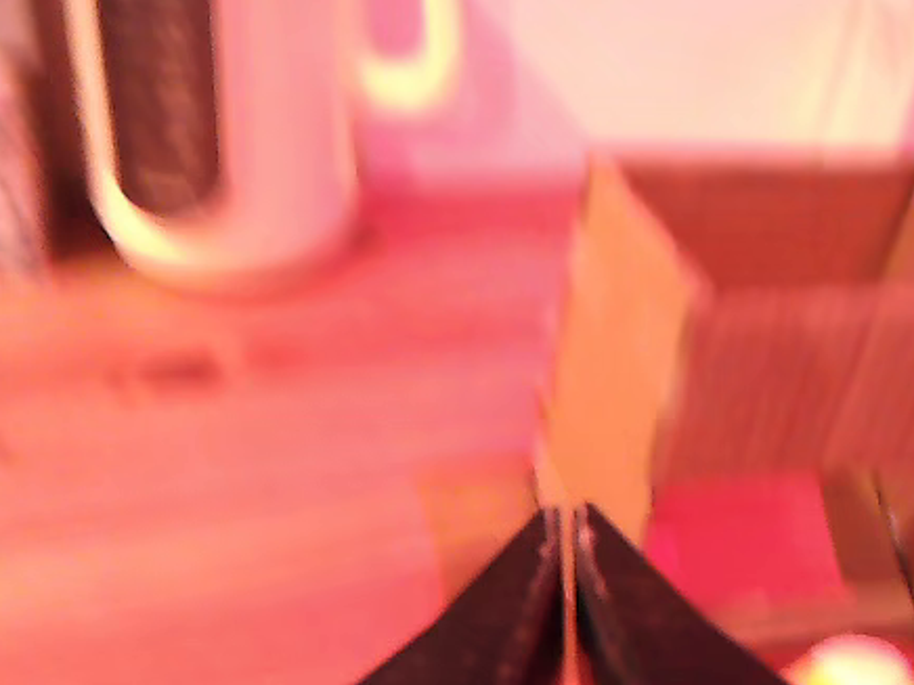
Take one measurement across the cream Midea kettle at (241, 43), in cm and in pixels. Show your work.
Physical span ≈ 19.8 cm
Edges: (73, 56), (460, 28)
Span in the image = √((460 - 73)² + (56 - 28)²) = 388 px
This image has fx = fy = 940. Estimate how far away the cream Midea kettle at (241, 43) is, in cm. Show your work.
Distance from the camera = focal length · physical span / span in the image = 940 · 19.8 / 388 = 48.0 cm
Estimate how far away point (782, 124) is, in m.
0.81
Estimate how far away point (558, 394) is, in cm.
39.0
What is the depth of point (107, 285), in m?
0.55
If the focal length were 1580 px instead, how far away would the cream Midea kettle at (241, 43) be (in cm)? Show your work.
Distance from the camera = focal length · physical span / span in the image = 1580 · 19.8 / 388 = 80.6 cm
